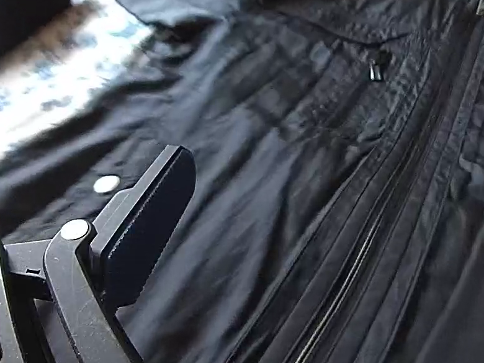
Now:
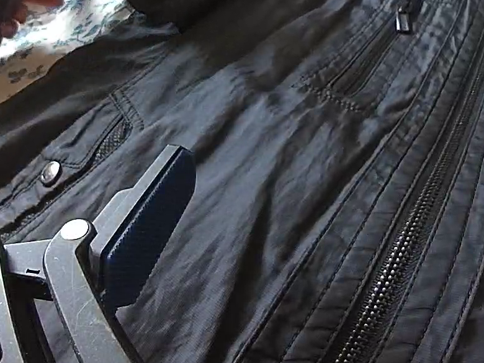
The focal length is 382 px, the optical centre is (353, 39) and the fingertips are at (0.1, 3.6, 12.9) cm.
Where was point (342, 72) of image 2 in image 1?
[331, 112]
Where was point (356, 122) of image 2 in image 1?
[343, 147]
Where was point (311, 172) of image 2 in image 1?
[314, 181]
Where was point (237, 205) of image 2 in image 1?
[263, 204]
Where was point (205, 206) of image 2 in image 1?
[237, 208]
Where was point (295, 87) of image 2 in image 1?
[296, 123]
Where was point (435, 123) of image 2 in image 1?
[400, 148]
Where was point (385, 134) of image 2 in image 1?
[364, 156]
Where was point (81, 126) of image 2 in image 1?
[126, 150]
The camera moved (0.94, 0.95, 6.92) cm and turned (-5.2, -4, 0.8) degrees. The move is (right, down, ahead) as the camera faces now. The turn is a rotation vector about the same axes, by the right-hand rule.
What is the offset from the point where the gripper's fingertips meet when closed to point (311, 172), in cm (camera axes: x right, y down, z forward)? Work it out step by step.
Same point in image 1: (314, 181)
Lens distortion: small
Without the rotation = (314, 181) rotated by (5.2, 4, -0.8) degrees = (343, 143)
Shift in x = 343 - 311 = 32 px
Pixels from centre = 343 - 353 = -10 px
Depth = (focal length · move right - pixels from centre · move ahead) / shift = (382 · 0.94 - (-10) · 6.92) / 32 = (359.08 - (-69.2)) / 32 = 428.28 / 32 = 13.4 cm
Right of the camera ≈ -1.5 cm
Down from the camera ≈ 4.9 cm
Offset = (right, down, depth) - fingertips = (-1.5, 4.9, 13.4) - (0.1, 3.6, 12.9) = (-1.6, 1.3, 0.5) cm
Is that point where the fingertips would close? maybe
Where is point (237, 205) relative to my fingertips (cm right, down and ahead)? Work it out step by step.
Same point in image 1: (263, 204)
Lens distortion: significant, but it mostly cancels in the depth
Without the rotation = (263, 204) rotated by (5.2, 4, -0.8) degrees = (295, 163)
Shift in x = 295 - 237 = 58 px
Pixels from centre = 295 - 353 = -58 px
Depth = (focal length · move right - pixels from centre · move ahead) / shift = (382 · 0.94 - (-58) · 6.92) / 58 = (359.08 - (-401.36)) / 58 = 760.44 / 58 = 13.1 cm
Right of the camera ≈ -4.4 cm
Down from the camera ≈ 6.3 cm
Offset = (right, down, depth) - fingertips = (-4.4, 6.3, 13.1) - (0.1, 3.6, 12.9) = (-4.5, 2.7, 0.2) cm
Is that point where the fingertips would close? no
